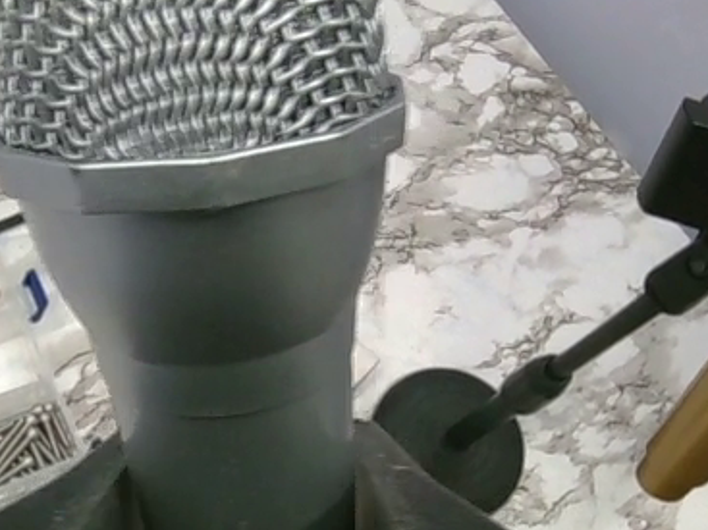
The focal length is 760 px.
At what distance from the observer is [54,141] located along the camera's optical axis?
83mm

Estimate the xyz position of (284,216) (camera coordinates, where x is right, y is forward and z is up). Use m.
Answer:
(-0.008, 0.085, 0.005)

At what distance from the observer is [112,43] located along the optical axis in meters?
0.081

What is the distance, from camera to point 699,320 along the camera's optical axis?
64.6 centimetres

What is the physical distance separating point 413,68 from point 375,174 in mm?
621

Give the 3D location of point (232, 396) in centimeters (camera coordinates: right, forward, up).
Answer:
(-1.6, 9.6, -1.7)

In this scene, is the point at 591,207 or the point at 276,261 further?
the point at 591,207

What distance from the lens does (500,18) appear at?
754 millimetres

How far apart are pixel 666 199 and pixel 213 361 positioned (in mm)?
230

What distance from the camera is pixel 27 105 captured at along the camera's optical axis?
8.3 centimetres

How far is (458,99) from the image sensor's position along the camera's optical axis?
2.256 ft

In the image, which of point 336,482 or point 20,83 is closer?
point 20,83

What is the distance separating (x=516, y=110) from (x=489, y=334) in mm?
228

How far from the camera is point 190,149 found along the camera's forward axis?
8.5 cm

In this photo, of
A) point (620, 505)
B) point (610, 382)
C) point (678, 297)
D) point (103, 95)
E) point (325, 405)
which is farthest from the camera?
point (610, 382)

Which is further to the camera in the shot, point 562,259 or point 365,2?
point 562,259

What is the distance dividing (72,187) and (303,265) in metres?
0.027

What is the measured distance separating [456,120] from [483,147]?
0.110 feet

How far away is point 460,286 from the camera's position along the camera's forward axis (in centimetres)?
59.4

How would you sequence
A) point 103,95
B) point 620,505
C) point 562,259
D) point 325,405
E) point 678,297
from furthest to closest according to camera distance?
point 562,259 > point 620,505 > point 678,297 > point 325,405 > point 103,95

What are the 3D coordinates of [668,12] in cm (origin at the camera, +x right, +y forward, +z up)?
(26.1, 67.7, 20.9)

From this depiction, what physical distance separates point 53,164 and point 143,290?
1.7cm

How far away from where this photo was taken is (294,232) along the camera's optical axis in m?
0.086
